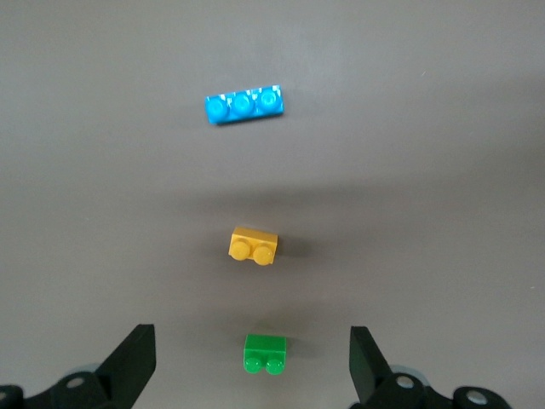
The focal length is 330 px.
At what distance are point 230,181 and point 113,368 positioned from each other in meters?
0.364

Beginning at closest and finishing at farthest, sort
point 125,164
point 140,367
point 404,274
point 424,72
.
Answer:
point 140,367 → point 424,72 → point 125,164 → point 404,274

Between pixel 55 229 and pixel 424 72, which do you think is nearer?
pixel 424 72

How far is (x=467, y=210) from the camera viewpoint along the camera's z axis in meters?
0.472

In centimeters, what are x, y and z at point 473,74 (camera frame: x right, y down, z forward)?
(26.0, -17.5, 42.8)

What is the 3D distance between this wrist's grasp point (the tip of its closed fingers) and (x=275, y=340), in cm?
38.3

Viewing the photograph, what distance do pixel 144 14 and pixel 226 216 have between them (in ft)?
0.929

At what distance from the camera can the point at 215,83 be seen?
0.436 meters

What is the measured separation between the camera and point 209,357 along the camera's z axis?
53.9 cm

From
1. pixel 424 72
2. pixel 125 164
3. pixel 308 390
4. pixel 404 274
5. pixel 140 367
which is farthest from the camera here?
pixel 308 390

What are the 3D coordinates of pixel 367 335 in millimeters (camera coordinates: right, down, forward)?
(43, 59, 154)

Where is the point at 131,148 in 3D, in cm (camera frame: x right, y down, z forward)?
(-20.0, -8.3, 45.8)

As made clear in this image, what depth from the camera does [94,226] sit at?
487mm

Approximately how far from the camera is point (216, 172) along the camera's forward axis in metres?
0.465

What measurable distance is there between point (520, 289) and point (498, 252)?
0.241 feet

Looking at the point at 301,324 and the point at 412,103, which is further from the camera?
the point at 301,324

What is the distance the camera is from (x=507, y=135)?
0.446m

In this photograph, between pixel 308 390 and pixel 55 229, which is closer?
pixel 55 229

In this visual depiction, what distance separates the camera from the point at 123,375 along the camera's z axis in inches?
4.73

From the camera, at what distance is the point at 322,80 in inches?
17.05

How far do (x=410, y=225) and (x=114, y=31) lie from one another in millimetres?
480

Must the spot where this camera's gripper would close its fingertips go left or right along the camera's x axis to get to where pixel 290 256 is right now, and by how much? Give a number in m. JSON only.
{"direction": "right", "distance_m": 0.034}

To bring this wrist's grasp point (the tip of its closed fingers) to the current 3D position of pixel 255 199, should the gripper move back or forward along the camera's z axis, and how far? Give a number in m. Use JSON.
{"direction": "forward", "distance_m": 0.309}

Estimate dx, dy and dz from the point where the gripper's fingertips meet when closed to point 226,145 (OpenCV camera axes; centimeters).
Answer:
(-5.6, -14.9, 29.1)

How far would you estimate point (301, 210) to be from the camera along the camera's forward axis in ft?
1.562

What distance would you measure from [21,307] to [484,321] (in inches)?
28.91

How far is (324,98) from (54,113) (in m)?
0.369
